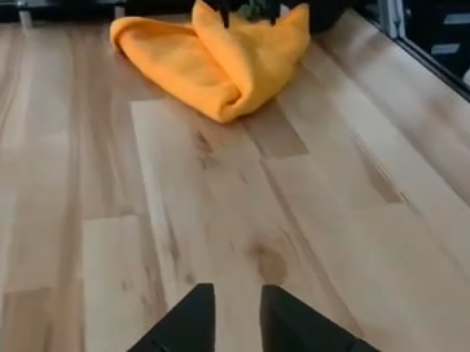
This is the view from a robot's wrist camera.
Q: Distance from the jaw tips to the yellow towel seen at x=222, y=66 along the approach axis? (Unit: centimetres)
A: 31.5cm
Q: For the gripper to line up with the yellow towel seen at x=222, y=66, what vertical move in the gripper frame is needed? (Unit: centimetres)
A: up 6.8cm
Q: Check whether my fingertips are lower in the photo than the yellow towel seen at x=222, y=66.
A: yes
